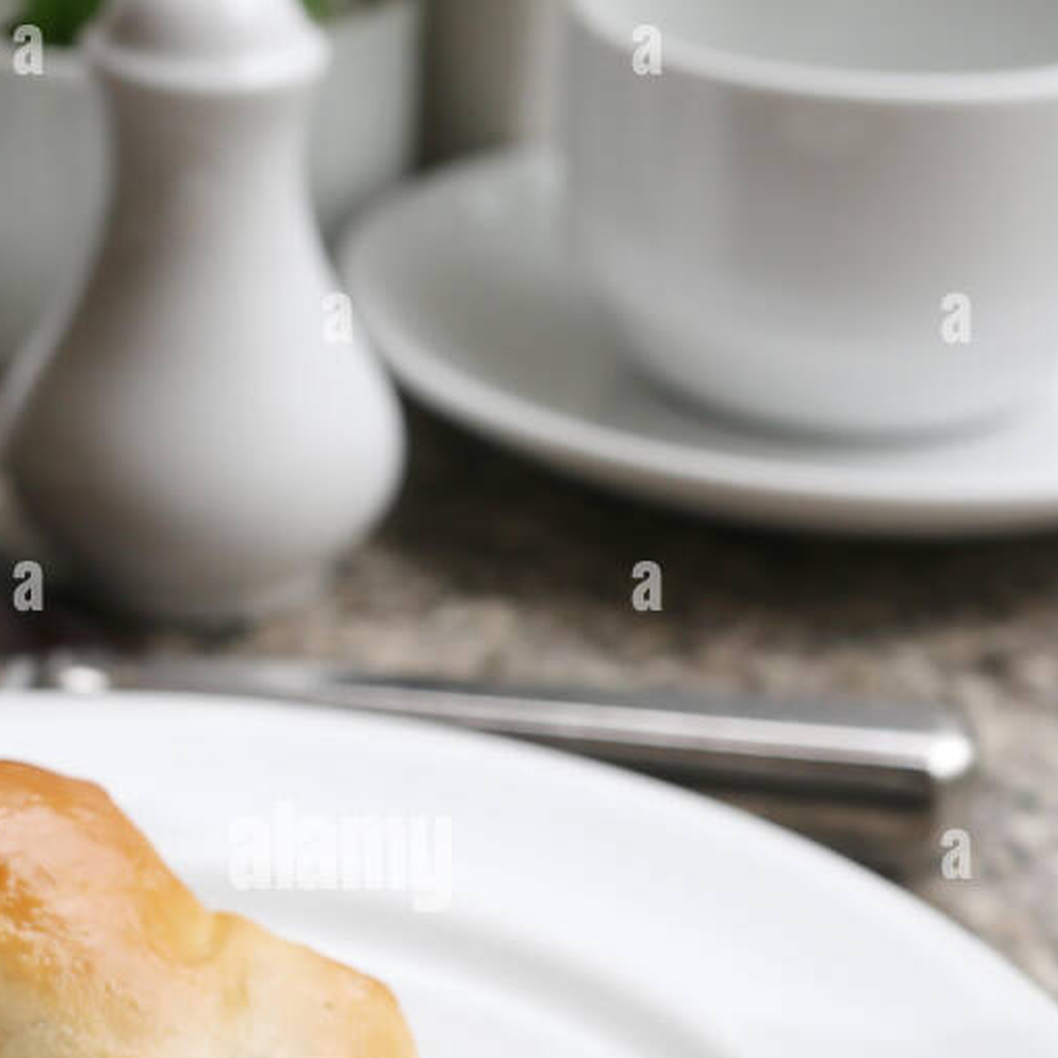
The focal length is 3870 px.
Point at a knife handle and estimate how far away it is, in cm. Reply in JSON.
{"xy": [646, 733], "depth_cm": 43.1}
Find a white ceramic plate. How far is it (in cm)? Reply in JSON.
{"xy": [1028, 469], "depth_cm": 49.3}
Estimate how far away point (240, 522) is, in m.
0.470
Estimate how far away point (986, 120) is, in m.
0.458
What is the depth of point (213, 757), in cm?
40.5
